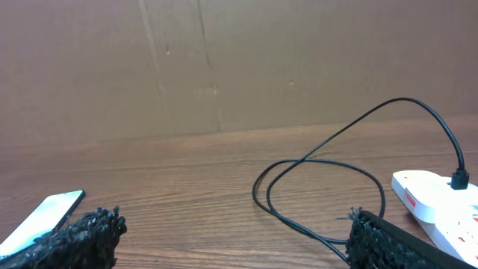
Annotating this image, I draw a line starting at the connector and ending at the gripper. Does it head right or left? Left.
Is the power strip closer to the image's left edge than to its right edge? No.
